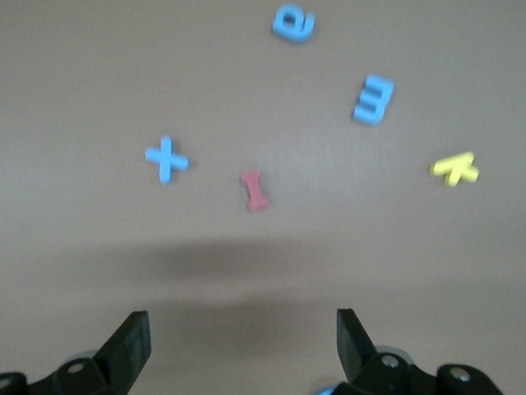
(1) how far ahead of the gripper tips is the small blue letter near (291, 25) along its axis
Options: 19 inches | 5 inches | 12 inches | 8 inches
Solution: 5 inches
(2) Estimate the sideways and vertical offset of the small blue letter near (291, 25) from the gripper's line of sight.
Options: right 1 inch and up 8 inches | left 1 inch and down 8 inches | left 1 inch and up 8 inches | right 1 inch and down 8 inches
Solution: right 1 inch and up 8 inches
